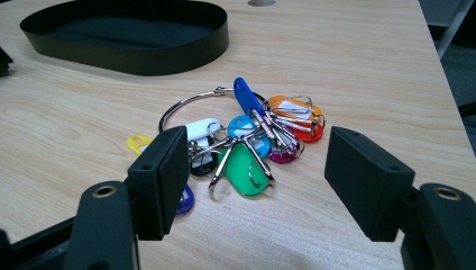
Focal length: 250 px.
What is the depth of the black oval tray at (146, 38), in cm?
31.1
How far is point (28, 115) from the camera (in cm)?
22.0
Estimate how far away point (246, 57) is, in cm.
28.0
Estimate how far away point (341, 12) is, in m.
0.375
